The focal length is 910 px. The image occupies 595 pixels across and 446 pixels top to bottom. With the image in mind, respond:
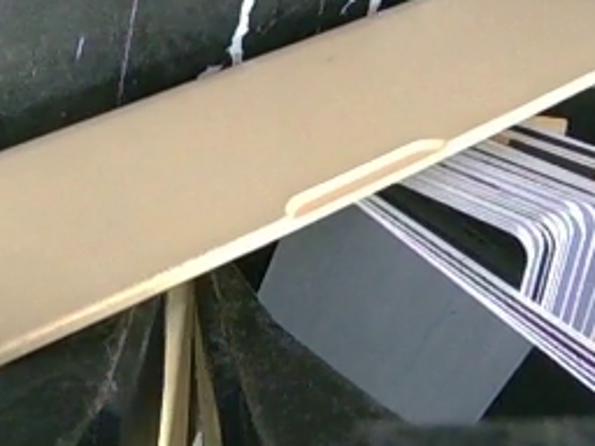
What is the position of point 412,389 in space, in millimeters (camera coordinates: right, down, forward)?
(17, 25, 145)

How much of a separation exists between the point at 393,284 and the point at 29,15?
6.5cm

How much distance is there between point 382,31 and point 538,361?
0.054m

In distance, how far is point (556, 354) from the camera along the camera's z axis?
135 millimetres

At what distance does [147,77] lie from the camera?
5.42 inches

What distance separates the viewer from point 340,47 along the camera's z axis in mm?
140

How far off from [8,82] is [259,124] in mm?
36

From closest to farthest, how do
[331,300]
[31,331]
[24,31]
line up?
1. [31,331]
2. [24,31]
3. [331,300]

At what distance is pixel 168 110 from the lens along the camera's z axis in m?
0.126

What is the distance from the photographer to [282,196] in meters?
0.109

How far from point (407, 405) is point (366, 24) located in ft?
0.198

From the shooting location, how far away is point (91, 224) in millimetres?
105

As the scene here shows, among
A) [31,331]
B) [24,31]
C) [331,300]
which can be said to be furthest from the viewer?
[331,300]

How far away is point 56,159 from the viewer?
0.116 metres

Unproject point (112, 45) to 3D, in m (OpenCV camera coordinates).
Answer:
(-0.027, -0.026, 0.131)

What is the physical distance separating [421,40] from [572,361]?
52 mm

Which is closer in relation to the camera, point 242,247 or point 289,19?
point 242,247

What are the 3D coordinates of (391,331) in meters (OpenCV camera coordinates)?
(0.014, 0.016, 0.142)

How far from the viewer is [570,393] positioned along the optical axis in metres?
0.138

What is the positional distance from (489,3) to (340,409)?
89 mm

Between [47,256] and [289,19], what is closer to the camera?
[47,256]

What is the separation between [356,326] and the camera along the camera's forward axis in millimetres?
144

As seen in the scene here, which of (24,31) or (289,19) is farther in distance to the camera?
(289,19)
